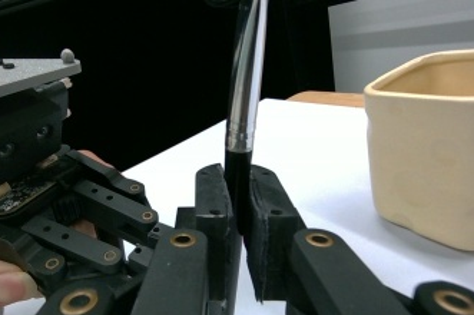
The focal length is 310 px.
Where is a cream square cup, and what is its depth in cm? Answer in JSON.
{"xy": [438, 102], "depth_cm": 16.5}
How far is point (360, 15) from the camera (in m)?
1.380
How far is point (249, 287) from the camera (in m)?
0.234
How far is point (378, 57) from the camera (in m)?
1.410
